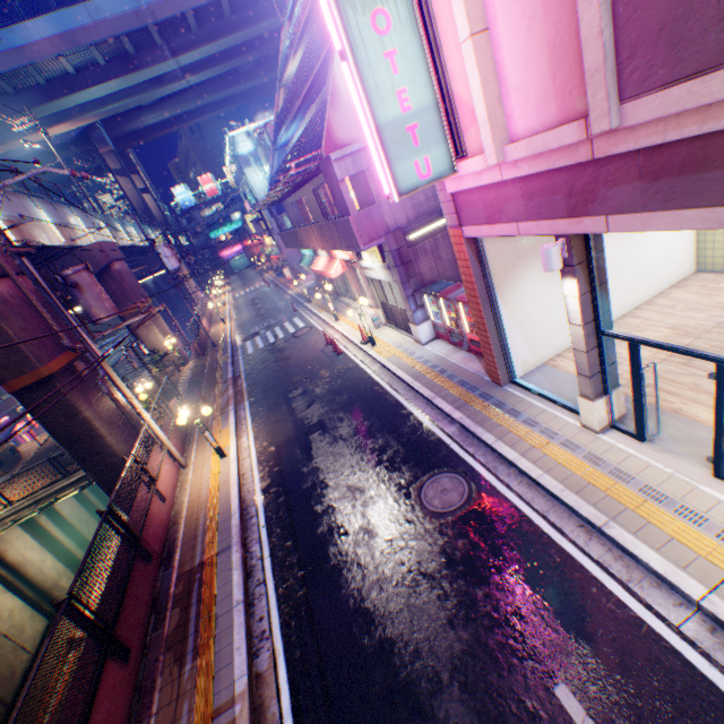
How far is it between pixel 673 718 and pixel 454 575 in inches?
118

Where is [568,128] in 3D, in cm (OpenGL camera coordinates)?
(272, 308, -477)

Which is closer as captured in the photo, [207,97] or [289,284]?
[289,284]

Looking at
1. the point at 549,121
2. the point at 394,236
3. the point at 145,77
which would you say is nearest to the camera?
the point at 549,121

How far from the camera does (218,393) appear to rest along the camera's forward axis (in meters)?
18.5

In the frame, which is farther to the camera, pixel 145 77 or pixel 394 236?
pixel 145 77

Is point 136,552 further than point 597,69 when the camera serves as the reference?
Yes

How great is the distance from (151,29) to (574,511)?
46749mm

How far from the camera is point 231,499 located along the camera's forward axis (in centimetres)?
1041

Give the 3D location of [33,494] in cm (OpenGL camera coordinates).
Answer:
(-1443, -584, -1590)

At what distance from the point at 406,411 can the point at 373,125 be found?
24.9ft

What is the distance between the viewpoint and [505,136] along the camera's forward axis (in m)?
5.86

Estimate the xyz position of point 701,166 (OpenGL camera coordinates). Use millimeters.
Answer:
(3663, 2103, -3900)

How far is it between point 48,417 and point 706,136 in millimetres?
16790

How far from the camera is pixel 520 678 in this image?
489 cm

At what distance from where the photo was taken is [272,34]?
40562 millimetres

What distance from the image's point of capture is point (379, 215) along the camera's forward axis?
12305 mm

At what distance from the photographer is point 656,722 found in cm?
412

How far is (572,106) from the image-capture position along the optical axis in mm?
4754

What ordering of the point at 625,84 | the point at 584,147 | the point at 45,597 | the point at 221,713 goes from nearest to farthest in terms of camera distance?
the point at 625,84
the point at 584,147
the point at 221,713
the point at 45,597

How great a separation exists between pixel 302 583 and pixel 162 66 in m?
47.2

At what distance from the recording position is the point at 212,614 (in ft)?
24.1

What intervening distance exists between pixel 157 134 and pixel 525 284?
219ft
